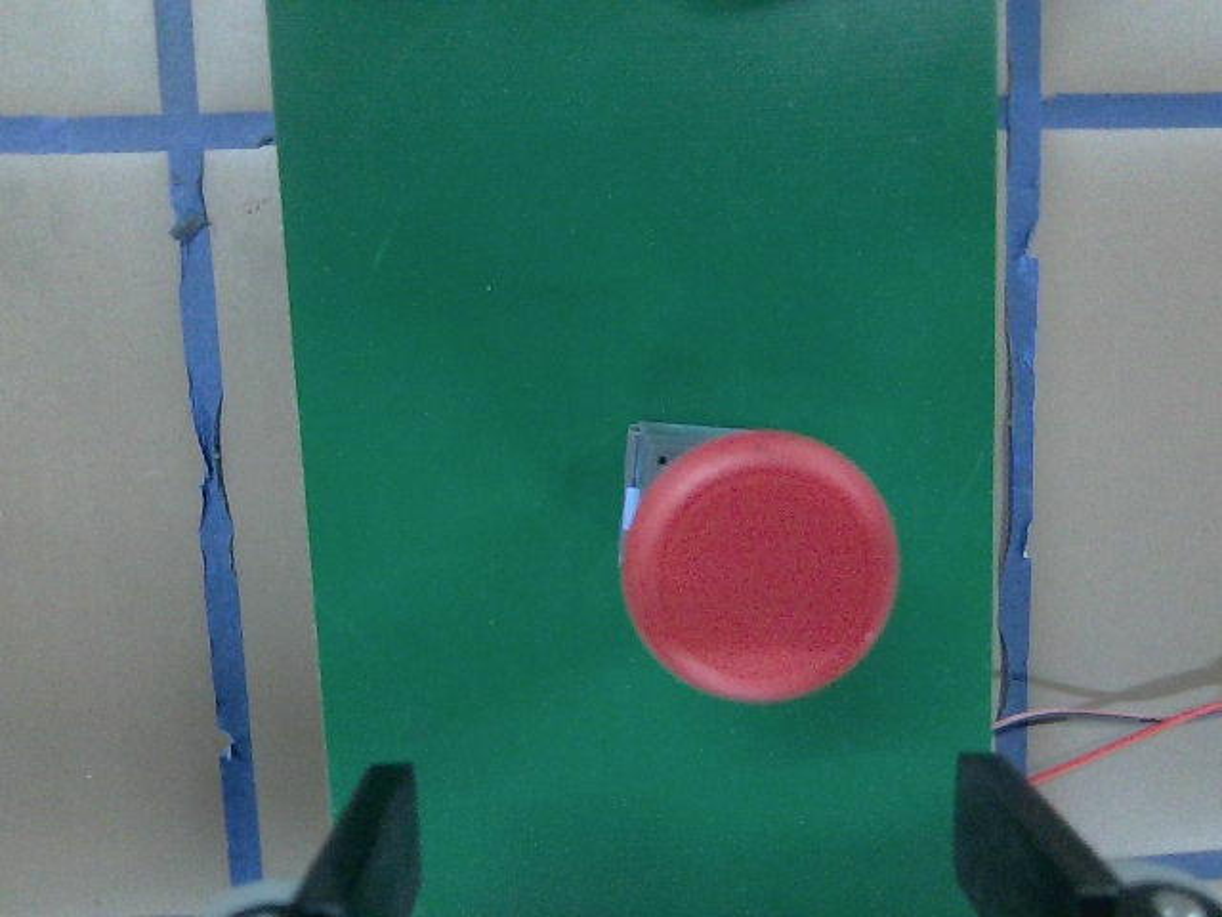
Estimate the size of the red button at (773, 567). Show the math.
Actual span ~ 4.0 cm
Edge pixels: (623, 567), (898, 567)
Span in the image = 898 - 623 = 275 px
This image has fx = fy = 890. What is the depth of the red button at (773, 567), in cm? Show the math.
Distance from the camera = focal length * actual span / span in the image = 890 * 4.0 / 275 = 12.9 cm
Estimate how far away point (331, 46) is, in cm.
17.7
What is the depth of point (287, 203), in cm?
18.0
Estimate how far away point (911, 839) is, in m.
0.202
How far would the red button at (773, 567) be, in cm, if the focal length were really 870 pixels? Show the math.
Distance from the camera = focal length * actual span / span in the image = 870 * 4.0 / 275 = 12.7 cm
